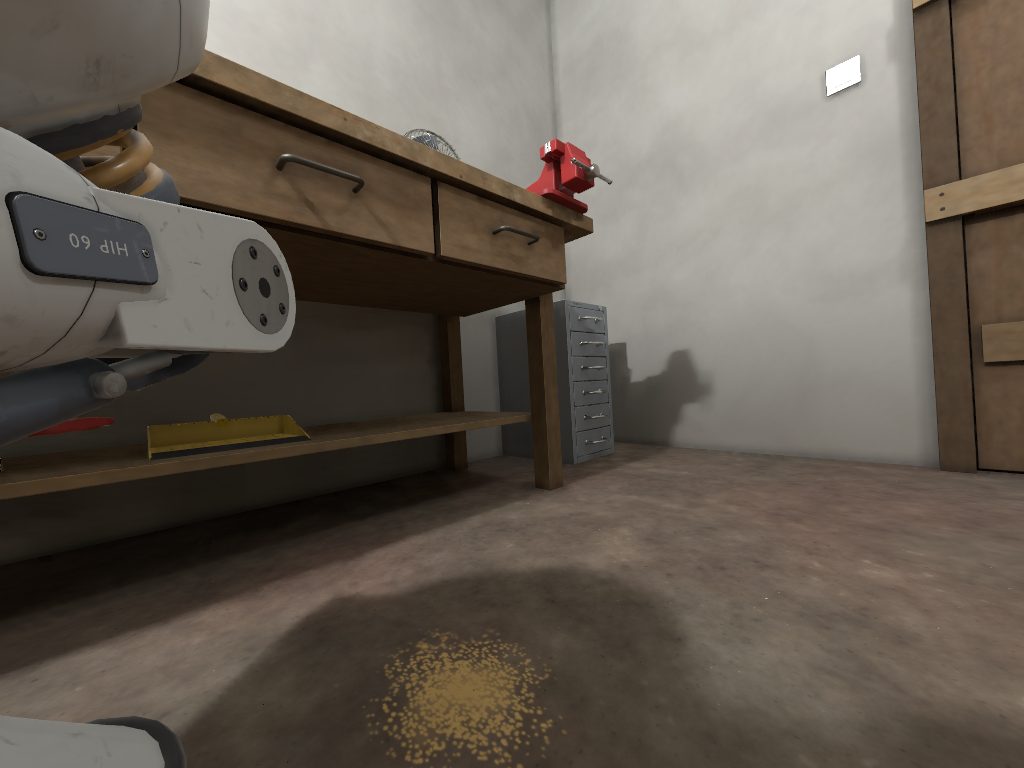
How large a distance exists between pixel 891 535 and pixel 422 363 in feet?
4.383

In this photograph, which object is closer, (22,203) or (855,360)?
(22,203)

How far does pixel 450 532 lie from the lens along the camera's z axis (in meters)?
0.835

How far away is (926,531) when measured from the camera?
2.327 ft

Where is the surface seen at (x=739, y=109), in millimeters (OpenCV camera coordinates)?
(861, -1039, 1469)

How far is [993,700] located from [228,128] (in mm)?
1049

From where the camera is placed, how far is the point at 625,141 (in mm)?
1812

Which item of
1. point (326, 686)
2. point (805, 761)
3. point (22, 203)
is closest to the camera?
point (22, 203)

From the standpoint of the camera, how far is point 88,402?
0.691ft

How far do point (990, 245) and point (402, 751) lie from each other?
1.686 meters

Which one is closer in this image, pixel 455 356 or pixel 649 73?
pixel 455 356

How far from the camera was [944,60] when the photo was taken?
106.3 centimetres

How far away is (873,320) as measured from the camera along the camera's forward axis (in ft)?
4.010

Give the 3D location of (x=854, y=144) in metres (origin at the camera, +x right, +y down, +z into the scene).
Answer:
(1.094, -0.765, 1.239)

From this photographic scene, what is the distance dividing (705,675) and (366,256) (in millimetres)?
775

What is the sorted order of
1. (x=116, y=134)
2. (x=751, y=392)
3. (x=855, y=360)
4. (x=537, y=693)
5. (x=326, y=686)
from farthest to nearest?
(x=751, y=392), (x=855, y=360), (x=326, y=686), (x=537, y=693), (x=116, y=134)

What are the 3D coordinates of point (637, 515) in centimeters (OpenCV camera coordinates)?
(28.3, 29.7, 87.6)

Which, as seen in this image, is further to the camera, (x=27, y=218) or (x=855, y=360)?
(x=855, y=360)

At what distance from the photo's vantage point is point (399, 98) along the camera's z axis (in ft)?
4.785

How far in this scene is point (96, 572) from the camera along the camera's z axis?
2.402 ft

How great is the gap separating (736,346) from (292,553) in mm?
1576

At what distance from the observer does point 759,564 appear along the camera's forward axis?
622 mm

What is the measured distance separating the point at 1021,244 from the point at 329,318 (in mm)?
1924
